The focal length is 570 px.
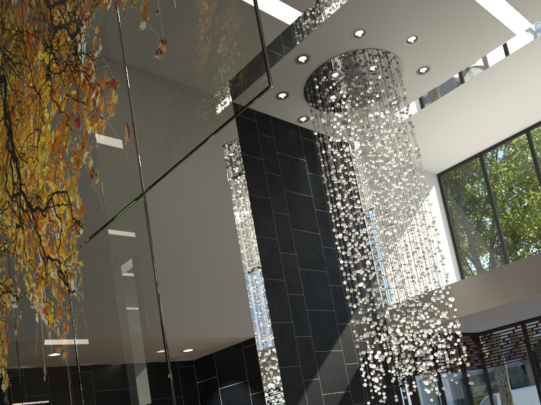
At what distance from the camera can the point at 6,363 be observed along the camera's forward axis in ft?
6.38

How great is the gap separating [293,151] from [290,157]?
16 cm

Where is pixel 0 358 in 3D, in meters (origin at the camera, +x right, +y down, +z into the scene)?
(-0.97, 0.55, 2.00)

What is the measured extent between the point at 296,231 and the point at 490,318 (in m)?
3.30

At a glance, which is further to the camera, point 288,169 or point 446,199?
point 446,199

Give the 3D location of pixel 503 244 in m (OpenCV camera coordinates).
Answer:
(4.05, 0.71, 9.84)

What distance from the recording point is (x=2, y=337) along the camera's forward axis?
1.99 m

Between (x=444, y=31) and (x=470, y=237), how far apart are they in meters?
4.30

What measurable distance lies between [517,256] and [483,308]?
258 centimetres

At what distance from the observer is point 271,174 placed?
25.7 feet

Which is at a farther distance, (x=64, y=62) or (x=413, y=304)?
(x=413, y=304)

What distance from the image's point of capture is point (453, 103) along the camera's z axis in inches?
348

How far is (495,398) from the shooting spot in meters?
9.36

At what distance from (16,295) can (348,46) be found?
19.7 feet

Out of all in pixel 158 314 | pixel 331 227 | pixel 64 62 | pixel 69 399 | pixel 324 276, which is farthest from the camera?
pixel 331 227

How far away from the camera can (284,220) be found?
7635mm

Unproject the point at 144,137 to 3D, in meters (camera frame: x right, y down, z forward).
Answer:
(-0.29, -0.14, 1.38)

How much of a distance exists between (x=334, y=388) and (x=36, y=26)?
5.99m

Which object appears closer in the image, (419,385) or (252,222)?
(252,222)

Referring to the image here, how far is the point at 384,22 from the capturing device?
7000mm

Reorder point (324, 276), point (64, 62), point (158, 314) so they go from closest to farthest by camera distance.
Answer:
point (158, 314) → point (64, 62) → point (324, 276)

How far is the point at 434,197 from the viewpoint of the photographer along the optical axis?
35.2 ft

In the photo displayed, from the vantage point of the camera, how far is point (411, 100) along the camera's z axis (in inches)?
338
